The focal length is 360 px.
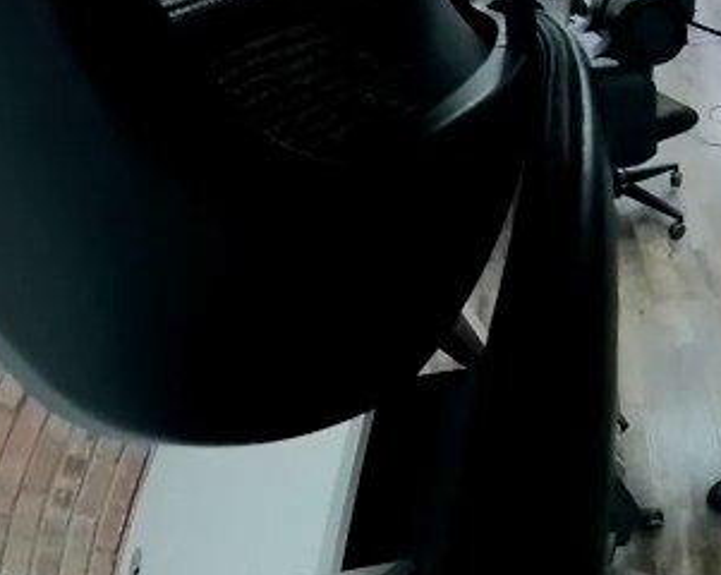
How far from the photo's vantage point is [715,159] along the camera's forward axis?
121.4 centimetres

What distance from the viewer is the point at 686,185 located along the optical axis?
1.22 meters

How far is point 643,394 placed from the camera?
0.78m

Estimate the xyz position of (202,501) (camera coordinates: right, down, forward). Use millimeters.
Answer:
(-280, 327, 534)

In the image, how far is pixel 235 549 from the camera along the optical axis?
417 mm

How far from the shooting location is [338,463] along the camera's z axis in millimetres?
403

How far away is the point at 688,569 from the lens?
0.42 meters

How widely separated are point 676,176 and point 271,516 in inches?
73.59

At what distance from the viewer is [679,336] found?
0.82 meters

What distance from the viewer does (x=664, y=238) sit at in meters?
1.10

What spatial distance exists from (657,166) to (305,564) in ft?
5.93

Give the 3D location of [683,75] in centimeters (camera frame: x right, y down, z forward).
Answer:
(210.8, -173.9, 187.5)

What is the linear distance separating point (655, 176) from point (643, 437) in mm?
1175

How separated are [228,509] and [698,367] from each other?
1.20m

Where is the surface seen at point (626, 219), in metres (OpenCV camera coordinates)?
(1.086, -0.357, 1.290)

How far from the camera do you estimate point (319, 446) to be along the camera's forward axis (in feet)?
1.45
